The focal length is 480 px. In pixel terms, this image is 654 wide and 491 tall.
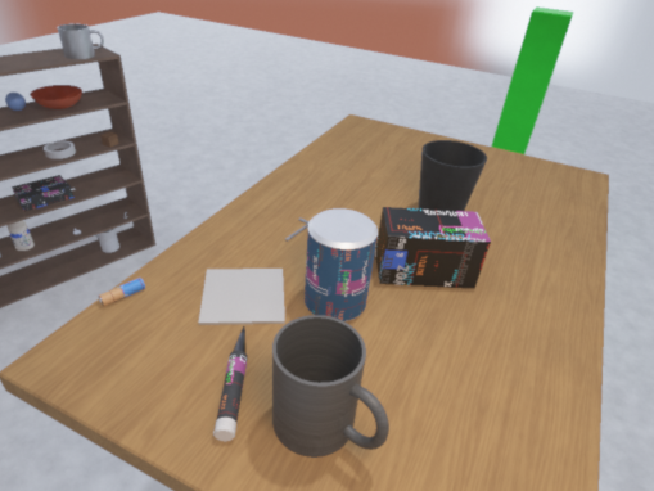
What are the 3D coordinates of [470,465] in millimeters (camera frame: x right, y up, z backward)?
(125, -191, -406)

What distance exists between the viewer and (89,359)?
470 millimetres

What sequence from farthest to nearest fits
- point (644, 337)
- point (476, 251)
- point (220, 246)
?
point (644, 337), point (220, 246), point (476, 251)

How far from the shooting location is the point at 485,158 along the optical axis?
2.189ft

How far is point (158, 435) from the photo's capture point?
408 millimetres

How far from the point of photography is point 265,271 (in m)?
0.597

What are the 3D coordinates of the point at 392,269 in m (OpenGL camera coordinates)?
(0.080, -0.029, -0.585)

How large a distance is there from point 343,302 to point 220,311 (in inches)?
5.53

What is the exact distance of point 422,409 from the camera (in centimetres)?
45.0

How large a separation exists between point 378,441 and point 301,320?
11.4 cm

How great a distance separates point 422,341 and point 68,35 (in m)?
1.513

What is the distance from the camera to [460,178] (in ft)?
2.135

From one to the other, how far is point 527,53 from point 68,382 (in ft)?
5.765

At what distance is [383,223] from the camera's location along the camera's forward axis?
596 mm

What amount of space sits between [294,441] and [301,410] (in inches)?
1.81

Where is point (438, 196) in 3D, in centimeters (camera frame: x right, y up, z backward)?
(15.7, 6.9, -67.6)

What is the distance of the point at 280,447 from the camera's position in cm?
40.6

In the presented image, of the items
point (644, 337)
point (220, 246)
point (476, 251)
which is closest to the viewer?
point (476, 251)

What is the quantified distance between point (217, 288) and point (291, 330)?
195mm

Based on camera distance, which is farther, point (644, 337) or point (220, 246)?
point (644, 337)

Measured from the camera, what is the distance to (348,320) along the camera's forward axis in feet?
1.757
